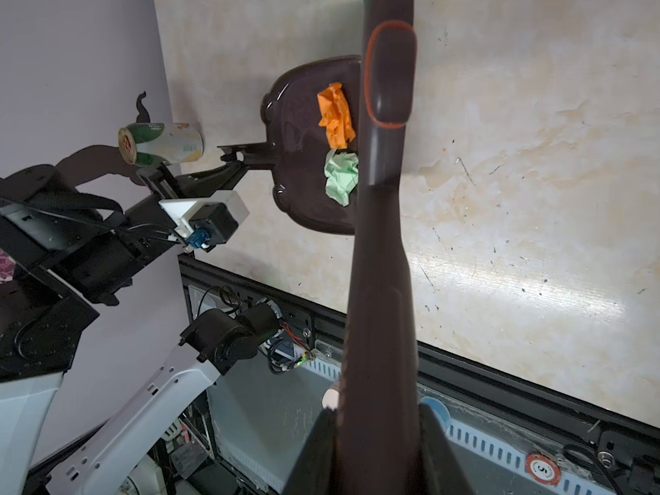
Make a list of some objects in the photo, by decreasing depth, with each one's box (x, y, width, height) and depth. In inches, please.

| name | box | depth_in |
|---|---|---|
| light green crumpled paper | [324, 149, 34, 57] | 13.3 |
| orange crumpled paper | [317, 82, 39, 67] | 13.0 |

